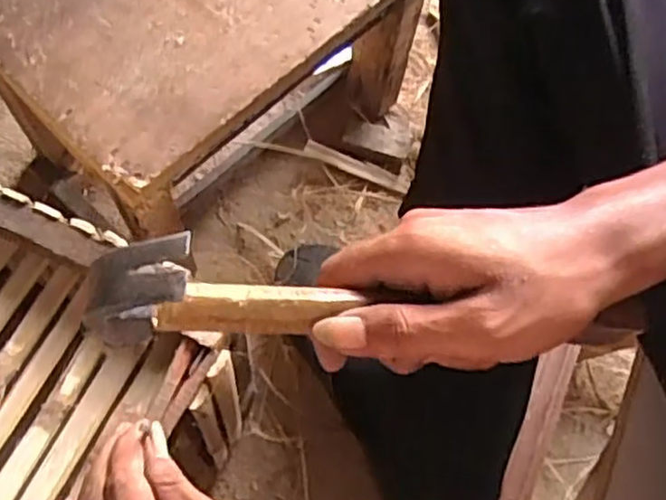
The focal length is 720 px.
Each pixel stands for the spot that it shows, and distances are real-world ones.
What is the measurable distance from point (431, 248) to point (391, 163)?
18.06 inches

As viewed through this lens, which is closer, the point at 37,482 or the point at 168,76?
the point at 37,482

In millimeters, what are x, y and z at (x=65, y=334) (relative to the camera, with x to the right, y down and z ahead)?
(-166, 52, 444)

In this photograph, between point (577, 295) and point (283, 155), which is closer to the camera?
point (577, 295)

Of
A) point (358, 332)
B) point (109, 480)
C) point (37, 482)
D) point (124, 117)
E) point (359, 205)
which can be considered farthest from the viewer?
point (359, 205)

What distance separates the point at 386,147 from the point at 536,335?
47.5cm

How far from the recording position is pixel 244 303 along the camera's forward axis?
300 millimetres

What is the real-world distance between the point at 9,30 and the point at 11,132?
0.23 meters

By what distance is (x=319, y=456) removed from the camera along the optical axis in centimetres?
66.8

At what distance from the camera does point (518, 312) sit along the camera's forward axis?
293mm

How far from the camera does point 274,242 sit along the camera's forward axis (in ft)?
2.38

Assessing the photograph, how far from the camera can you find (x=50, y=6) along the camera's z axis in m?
0.56

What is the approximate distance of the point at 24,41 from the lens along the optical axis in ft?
1.77

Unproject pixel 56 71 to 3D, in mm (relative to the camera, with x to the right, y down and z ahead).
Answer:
(-211, -136, 528)

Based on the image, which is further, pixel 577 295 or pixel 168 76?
pixel 168 76

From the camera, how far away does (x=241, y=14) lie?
56.0 cm

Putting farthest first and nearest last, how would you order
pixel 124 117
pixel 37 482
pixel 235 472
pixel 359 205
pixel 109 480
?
pixel 359 205 → pixel 235 472 → pixel 124 117 → pixel 37 482 → pixel 109 480

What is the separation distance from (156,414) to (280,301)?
0.14m

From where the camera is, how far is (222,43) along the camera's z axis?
21.61 inches

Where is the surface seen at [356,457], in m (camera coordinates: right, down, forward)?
(0.020, 0.186, 0.671)

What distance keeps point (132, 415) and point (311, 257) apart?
304 mm

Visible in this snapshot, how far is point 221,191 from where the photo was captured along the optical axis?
0.75 m

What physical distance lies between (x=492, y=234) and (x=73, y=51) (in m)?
0.38
